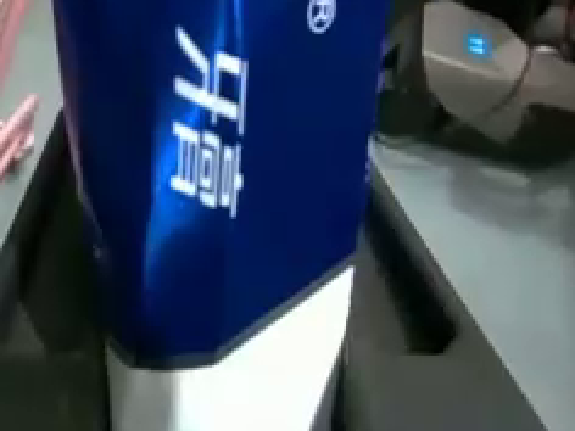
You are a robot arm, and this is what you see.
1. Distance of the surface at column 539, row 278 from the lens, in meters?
1.587 meters
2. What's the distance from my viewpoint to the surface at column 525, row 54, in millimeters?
1451 millimeters
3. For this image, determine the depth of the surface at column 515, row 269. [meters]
1.572 meters
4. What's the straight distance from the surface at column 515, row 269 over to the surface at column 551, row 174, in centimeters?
24.2 centimeters
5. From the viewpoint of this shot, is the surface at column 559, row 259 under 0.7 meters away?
no
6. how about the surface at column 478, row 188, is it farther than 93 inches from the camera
no
